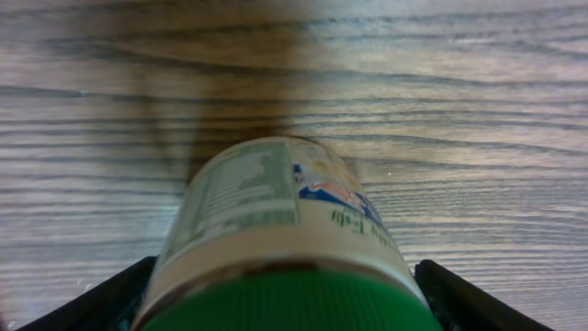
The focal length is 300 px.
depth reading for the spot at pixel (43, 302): 12.7 cm
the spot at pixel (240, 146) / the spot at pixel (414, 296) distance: 6.8 cm
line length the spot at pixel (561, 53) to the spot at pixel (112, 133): 15.4 cm
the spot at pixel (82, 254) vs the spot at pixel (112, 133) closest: the spot at pixel (112, 133)
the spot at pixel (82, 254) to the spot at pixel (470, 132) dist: 15.9 cm
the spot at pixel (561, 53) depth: 10.1 cm
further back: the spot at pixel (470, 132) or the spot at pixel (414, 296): the spot at pixel (470, 132)
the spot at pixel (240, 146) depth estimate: 10.2 cm
